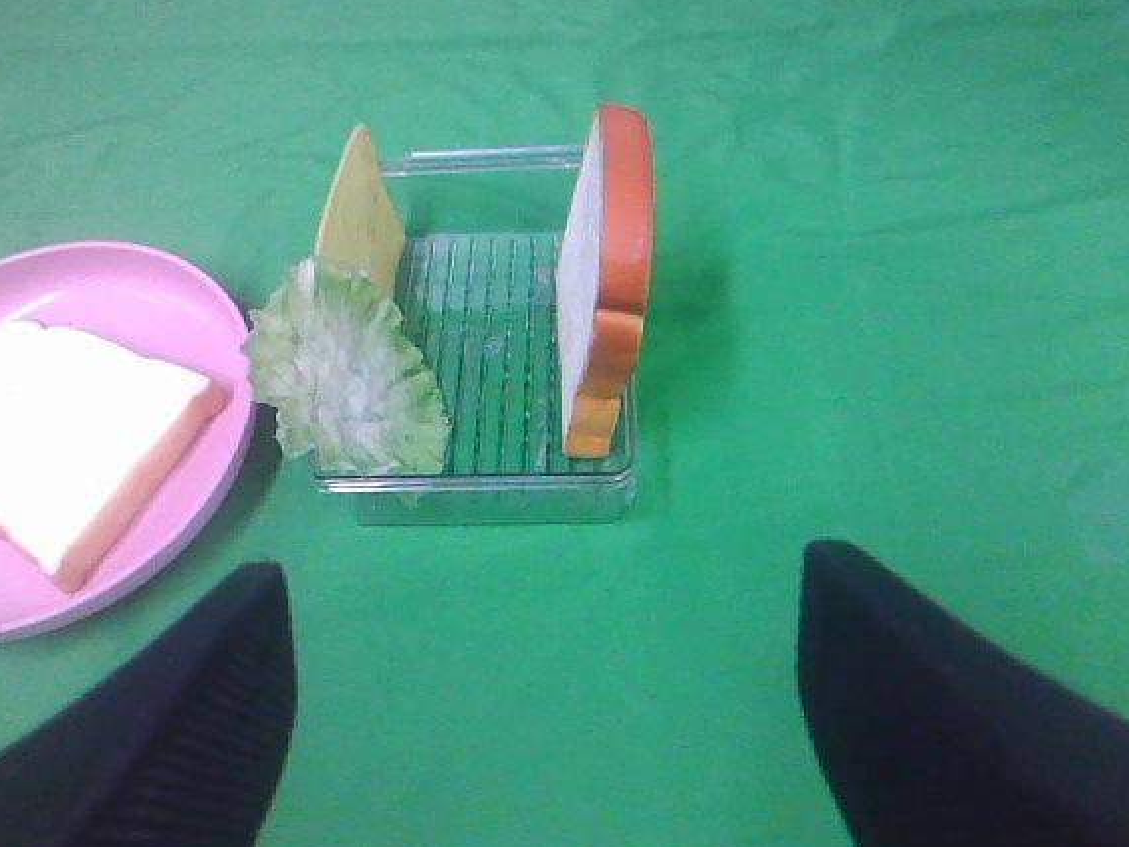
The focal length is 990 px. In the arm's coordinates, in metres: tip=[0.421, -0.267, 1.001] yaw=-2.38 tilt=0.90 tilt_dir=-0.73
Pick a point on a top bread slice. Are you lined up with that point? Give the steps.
Top bread slice: pixel (606, 244)
Going straight down, the gripper lands at: (584, 837)
Gap right in the image ≈ 0.016 m
Gap up in the image ≈ 0.184 m
Image right, in the arm's axes = (cos(yaw), sin(yaw)) = (cos(-2.38), sin(-2.38)) = (-0.724, -0.690)
Image up, in the arm's axes = (-sin(yaw), cos(yaw)) = (0.690, -0.724)
Move = gap right · image right + gap up · image up = 0.016 · (-0.724, -0.690) + 0.184 · (0.690, -0.724) = (0.115, -0.144) m
Target = tip + move = (0.421, -0.267) + (0.115, -0.144) = (0.536, -0.411) m
Length of the move = √(0.115² + (-0.144)²) = 0.184 m
Lined up (within 0.02 m)? 0.184 ≥ 0.02, so no
